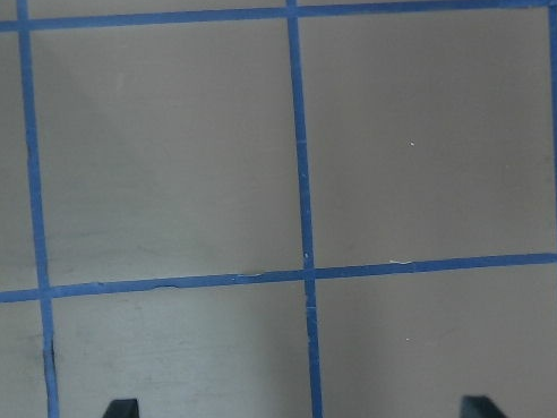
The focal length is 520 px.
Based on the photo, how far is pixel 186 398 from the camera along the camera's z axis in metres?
0.476

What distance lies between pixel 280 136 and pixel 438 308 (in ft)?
0.715

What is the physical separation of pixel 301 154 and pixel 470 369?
0.257 meters

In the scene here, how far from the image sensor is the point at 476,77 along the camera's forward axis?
0.494m

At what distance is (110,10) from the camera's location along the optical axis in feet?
1.533

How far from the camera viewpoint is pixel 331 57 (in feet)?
1.586

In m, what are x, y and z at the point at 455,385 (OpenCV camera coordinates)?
(0.166, 0.166, 0.496)

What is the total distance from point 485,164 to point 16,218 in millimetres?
432

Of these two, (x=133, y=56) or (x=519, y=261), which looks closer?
(x=133, y=56)

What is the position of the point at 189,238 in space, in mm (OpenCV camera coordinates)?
(-81, 27, 475)

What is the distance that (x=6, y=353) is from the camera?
0.462 meters

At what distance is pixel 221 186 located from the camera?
1.564 feet

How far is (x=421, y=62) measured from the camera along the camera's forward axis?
0.490 metres

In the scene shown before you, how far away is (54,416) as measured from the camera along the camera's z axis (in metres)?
0.466

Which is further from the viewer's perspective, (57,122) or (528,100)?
(528,100)

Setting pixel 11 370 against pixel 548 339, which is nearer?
pixel 11 370

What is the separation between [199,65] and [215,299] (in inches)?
8.42

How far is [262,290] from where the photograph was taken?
0.481 metres

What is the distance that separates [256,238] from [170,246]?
7.9 centimetres

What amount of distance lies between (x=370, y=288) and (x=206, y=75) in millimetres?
247

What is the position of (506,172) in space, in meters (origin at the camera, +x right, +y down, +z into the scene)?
(0.212, -0.034, 0.498)
